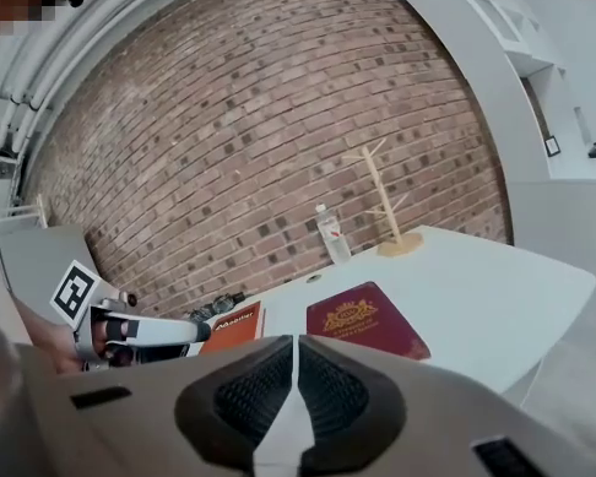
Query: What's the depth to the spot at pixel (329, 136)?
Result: 0.647 m
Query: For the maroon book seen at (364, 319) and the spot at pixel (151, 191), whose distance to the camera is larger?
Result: The spot at pixel (151, 191)
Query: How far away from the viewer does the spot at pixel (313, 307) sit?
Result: 0.381 m
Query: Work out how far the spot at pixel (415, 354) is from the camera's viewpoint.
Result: 0.168 m
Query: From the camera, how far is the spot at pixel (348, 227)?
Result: 0.700 m
